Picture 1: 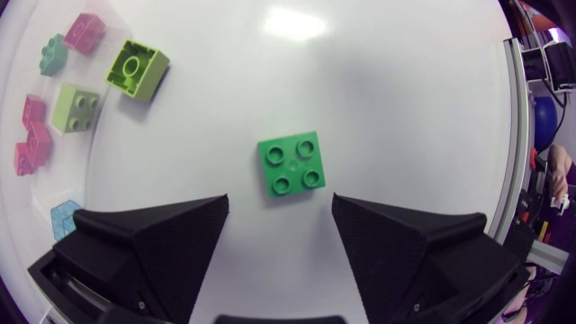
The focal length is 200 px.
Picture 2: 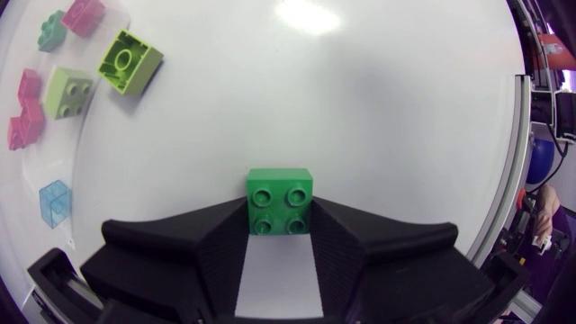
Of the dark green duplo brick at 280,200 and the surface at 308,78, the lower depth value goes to the dark green duplo brick at 280,200.
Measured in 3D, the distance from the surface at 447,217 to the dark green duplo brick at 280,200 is 20 cm.
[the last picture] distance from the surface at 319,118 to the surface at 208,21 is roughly 10 cm
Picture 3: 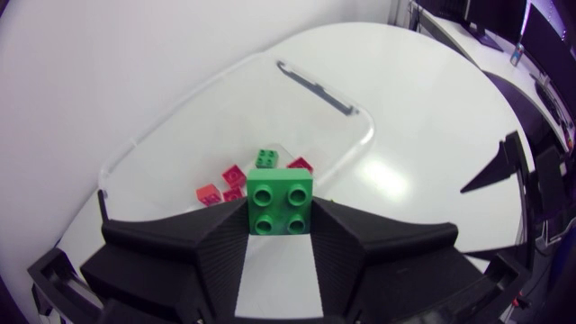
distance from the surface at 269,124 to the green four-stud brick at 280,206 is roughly 25 cm
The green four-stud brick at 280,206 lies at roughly 10 cm from the camera.
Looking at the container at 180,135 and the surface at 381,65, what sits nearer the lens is the container at 180,135.
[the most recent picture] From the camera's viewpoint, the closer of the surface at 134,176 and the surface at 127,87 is the surface at 134,176.
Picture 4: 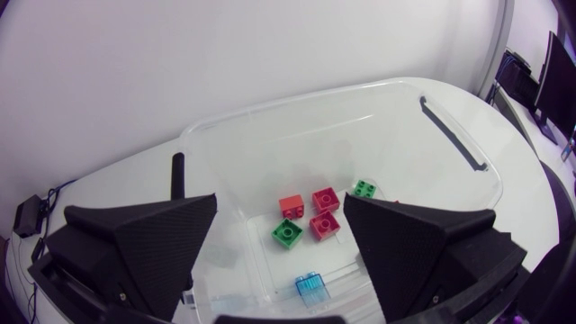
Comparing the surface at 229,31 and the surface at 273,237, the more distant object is the surface at 229,31.
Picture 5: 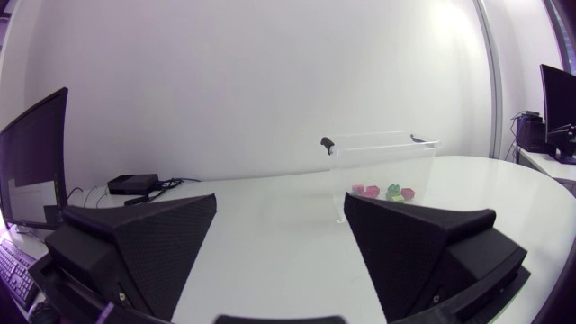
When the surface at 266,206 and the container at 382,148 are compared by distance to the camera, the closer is the container at 382,148.
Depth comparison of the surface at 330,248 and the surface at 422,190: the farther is the surface at 422,190.
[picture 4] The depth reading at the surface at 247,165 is 22 cm.
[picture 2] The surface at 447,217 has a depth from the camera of 15 cm.
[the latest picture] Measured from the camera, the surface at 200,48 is 71 cm away.
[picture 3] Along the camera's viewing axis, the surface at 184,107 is 23 cm out.
